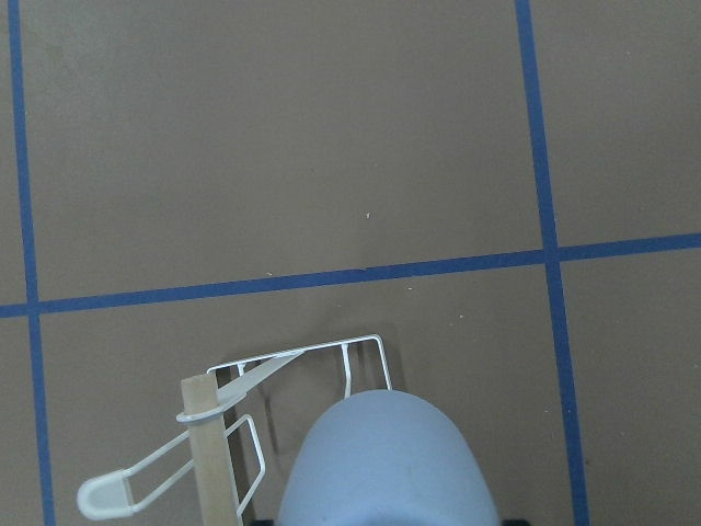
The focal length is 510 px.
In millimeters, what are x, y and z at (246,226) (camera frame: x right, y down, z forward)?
(-79, -30, 388)

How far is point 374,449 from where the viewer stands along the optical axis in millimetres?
152

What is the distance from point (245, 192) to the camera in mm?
389

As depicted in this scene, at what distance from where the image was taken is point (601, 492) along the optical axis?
347 millimetres

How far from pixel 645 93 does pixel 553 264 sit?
134 millimetres

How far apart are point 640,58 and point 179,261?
0.366 meters

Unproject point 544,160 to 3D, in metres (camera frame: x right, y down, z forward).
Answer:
(0.138, -0.074, 0.360)

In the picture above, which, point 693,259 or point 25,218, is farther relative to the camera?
point 25,218

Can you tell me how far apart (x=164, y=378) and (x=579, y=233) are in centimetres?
32.5

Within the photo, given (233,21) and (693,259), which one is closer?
(693,259)

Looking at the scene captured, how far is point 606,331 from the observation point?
1.150 ft

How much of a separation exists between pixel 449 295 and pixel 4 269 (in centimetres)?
35.8

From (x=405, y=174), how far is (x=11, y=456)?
15.15 inches

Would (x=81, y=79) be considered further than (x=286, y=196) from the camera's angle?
Yes

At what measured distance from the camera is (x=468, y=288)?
1.195 ft

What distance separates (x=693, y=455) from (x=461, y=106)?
0.943ft

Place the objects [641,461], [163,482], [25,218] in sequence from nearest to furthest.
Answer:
[641,461], [163,482], [25,218]

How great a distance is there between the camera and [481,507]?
0.150m

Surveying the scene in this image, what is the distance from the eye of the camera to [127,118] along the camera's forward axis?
1.327 ft

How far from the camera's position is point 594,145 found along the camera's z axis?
1.167 feet

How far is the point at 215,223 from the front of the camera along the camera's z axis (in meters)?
0.391

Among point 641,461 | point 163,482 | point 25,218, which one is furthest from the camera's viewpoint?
point 25,218

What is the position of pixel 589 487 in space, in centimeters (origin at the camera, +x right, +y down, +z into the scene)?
(16.4, 15.2, 34.8)
